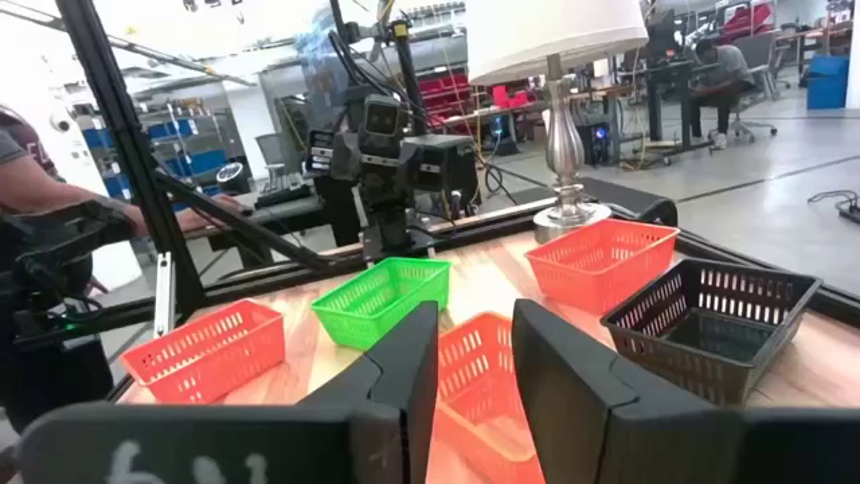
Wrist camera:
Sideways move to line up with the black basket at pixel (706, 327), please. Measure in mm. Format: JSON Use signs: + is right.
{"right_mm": 248}
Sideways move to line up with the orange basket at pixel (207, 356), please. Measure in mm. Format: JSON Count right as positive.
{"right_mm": -250}
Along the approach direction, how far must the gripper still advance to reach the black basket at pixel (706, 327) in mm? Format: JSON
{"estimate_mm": 266}
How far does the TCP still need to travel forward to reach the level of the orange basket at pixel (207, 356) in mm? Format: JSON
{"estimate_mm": 290}
